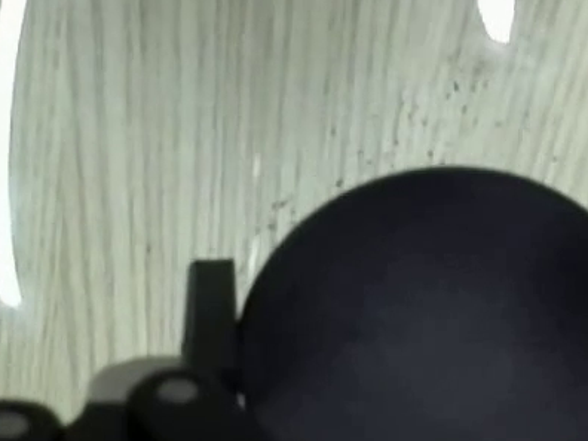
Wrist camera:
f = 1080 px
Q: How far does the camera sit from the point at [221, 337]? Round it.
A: 14 centimeters
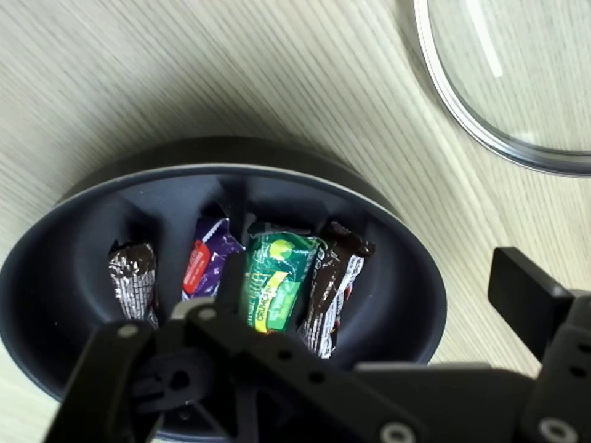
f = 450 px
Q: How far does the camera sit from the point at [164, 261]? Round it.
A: 32 centimeters
